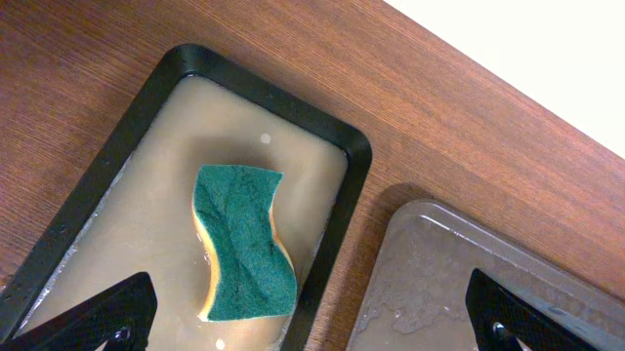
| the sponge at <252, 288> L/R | left |
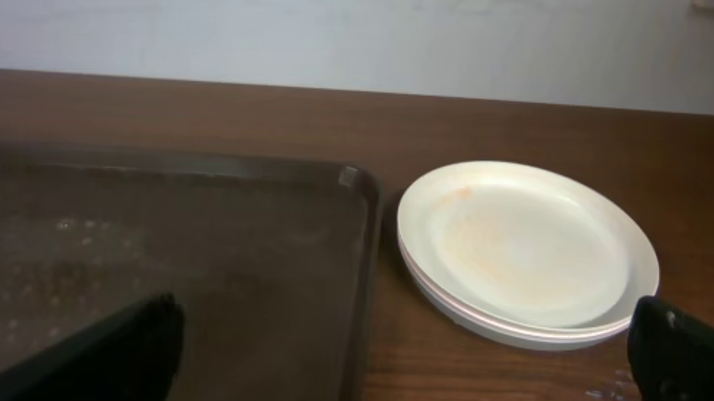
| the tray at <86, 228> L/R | left |
